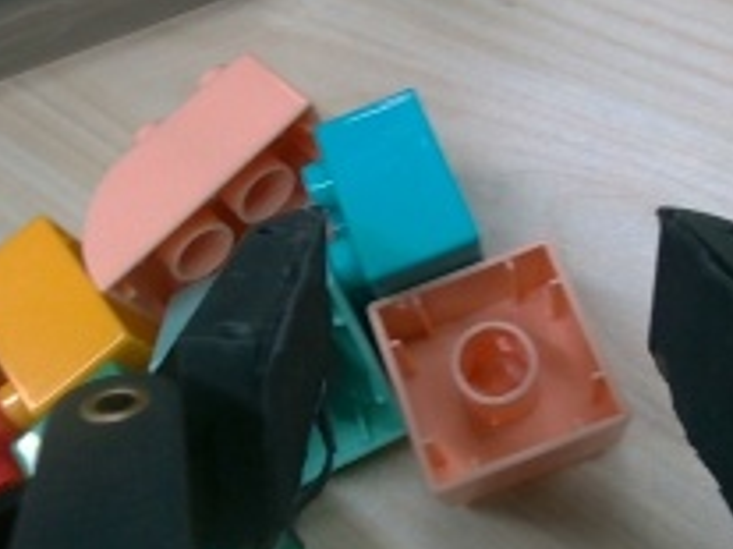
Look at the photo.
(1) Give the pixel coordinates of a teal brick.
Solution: (387,182)
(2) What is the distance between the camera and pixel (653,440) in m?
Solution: 0.131 m
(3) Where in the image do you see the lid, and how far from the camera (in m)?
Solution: I can't tell, because I don't see any lid.
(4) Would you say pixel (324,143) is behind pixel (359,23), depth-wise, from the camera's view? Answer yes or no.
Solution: No
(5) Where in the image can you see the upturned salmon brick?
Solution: (501,387)
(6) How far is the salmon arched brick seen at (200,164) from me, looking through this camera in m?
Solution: 0.135 m
